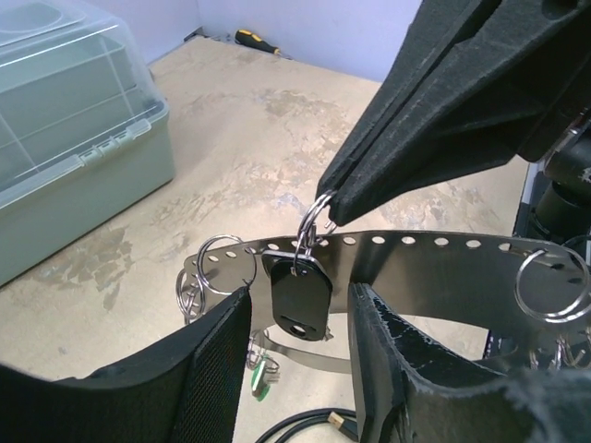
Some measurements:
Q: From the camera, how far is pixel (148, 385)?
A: Approximately 2.5 inches
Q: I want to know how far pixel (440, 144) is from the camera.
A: Approximately 5.0 inches
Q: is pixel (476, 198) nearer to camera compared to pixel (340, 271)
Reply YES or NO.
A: NO
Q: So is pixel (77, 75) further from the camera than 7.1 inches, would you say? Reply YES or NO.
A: YES
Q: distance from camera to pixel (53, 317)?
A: Approximately 16.8 inches
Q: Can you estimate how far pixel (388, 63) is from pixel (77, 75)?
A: Approximately 21.6 inches
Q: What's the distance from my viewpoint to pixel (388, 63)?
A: Approximately 29.5 inches
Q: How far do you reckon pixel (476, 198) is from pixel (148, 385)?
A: Approximately 21.0 inches
